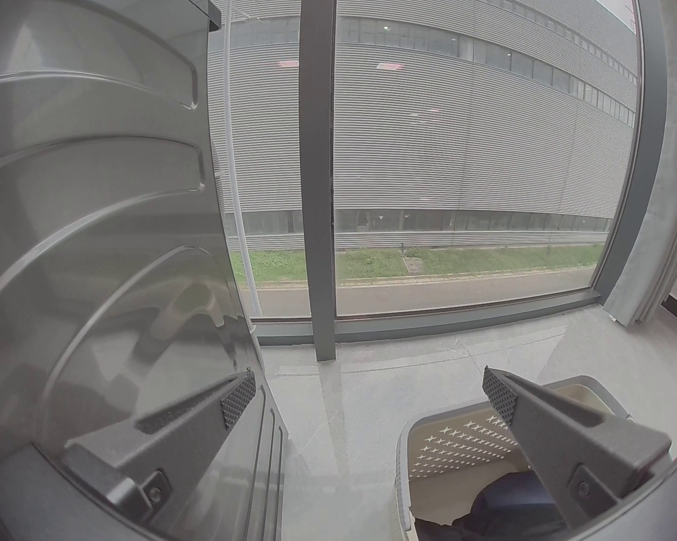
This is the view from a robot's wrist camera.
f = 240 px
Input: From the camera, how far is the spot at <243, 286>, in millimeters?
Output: The depth is 818 mm.
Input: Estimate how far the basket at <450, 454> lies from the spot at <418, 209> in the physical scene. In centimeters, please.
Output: Roughly 65.2 cm in a straight line.
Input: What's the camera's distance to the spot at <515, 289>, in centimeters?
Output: That's 91.5 cm.
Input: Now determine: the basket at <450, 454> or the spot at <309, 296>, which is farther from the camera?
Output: It would be the spot at <309, 296>.
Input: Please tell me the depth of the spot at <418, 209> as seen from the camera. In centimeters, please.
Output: Approximately 72.3 cm.
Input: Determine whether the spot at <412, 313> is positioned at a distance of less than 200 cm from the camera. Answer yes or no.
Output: yes
